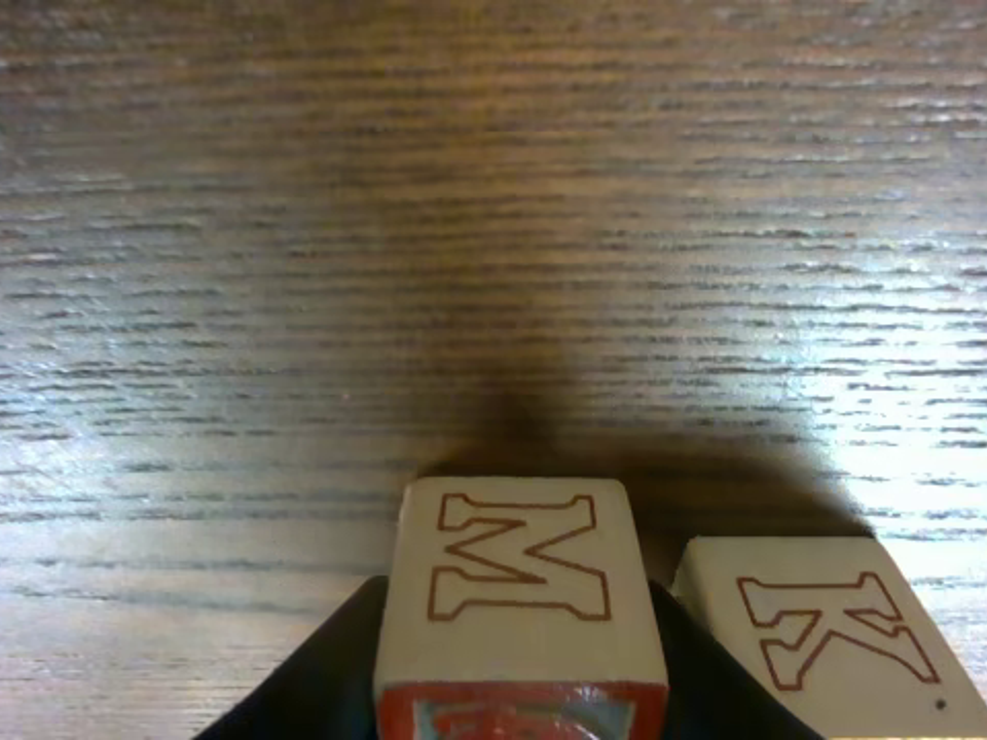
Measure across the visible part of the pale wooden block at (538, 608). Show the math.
Real span ≈ 2.9 cm
Edges: (385, 608), (650, 608)
Span in the image = 650 - 385 = 265 px
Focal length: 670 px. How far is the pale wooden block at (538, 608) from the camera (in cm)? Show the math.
Distance = focal length × real span / span in the image = 670 × 2.9 / 265 = 7.3 cm
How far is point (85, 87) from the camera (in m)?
0.065
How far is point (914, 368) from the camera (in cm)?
8.3
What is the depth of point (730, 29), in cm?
6.3
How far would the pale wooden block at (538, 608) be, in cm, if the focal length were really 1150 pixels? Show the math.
Distance = focal length × real span / span in the image = 1150 × 2.9 / 265 = 12.6 cm
